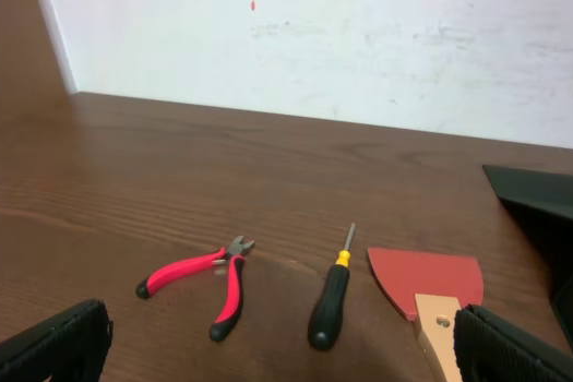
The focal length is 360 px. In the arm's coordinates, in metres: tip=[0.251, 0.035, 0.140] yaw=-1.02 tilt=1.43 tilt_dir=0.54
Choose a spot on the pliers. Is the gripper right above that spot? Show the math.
Pliers: at (188, 266)
Where the gripper would land: below the image
Offset right in the image ≈ -0.078 m
Offset up in the image ≈ 0.160 m
Image right, in the arm's axes = (cos(yaw), sin(yaw)) = (cos(-1.02), sin(-1.02)) = (0.523, -0.852)
Image up, in the arm's axes = (-sin(yaw), cos(yaw)) = (0.852, 0.523)
Move = offset right × image right + offset up × image up = -0.078 × (0.523, -0.852) + 0.160 × (0.852, 0.523) = (0.096, 0.150) m
Goal = tip + move = (0.251, 0.035) + (0.096, 0.150) = (0.347, 0.185) m
Distance to move = √(0.096² + 0.150²) = 0.178 m
Lined up (within 0.02 m)? 0.178 ≥ 0.02, so no
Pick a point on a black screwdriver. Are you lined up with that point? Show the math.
Black screwdriver: at (326, 317)
Where the gripper would land: below the image
Offset right in the image ≈ 0.038 m
Offset up in the image ≈ 0.107 m
Image right, in the arm's axes = (cos(yaw), sin(yaw)) = (cos(-1.02), sin(-1.02)) = (0.523, -0.852)
Image up, in the arm's axes = (-sin(yaw), cos(yaw)) = (0.852, 0.523)
Move = offset right × image right + offset up × image up = 0.038 × (0.523, -0.852) + 0.107 × (0.852, 0.523) = (0.111, 0.024) m
Goal = tip + move = (0.251, 0.035) + (0.111, 0.024) = (0.362, 0.059) m
Distance to move = √(0.111² + 0.024²) = 0.114 m
Lined up (within 0.02 m)? 0.114 ≥ 0.02, so no
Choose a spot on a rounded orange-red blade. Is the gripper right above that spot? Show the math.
Rounded orange-red blade: at (410, 272)
Where the gripper would land: below the image
Offset right in the image ≈ 0.116 m
Offset up in the image ≈ 0.156 m
Image right, in the arm's axes = (cos(yaw), sin(yaw)) = (cos(-1.02), sin(-1.02)) = (0.523, -0.852)
Image up, in the arm's axes = (-sin(yaw), cos(yaw)) = (0.852, 0.523)
Move = offset right × image right + offset up × image up = 0.116 × (0.523, -0.852) + 0.156 × (0.852, 0.523) = (0.194, -0.017) m
Goal = tip + move = (0.251, 0.035) + (0.194, -0.017) = (0.445, 0.018) m
Distance to move = √(0.194² + (-0.017)²) = 0.195 m
Lined up (within 0.02 m)? 0.195 ≥ 0.02, so no
